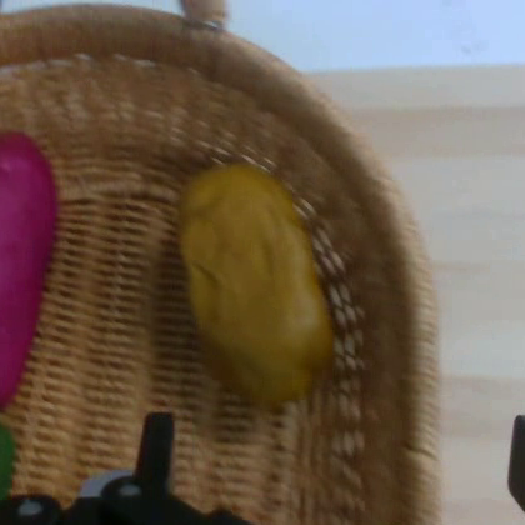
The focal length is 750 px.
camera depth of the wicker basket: 0.321 metres
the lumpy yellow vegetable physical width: 0.044 metres
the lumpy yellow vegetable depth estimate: 0.259 metres
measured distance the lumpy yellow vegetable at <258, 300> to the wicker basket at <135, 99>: 0.116 metres
